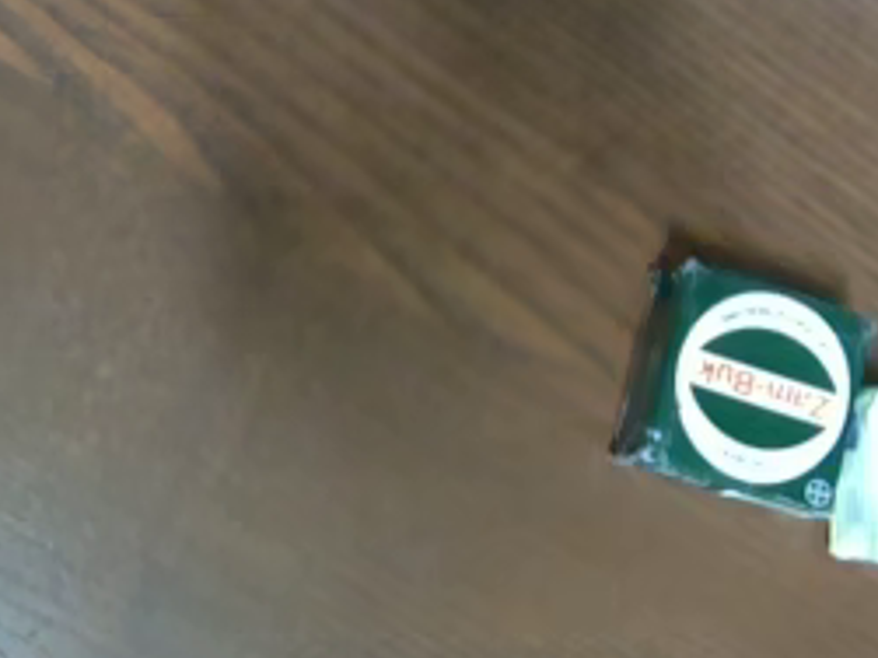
Q1. i wonder if the green packet is wider than 8.7 centimeters
A1. no

Q2. What is the depth value of the green packet? Roughly is fine.
A2. 33 centimeters

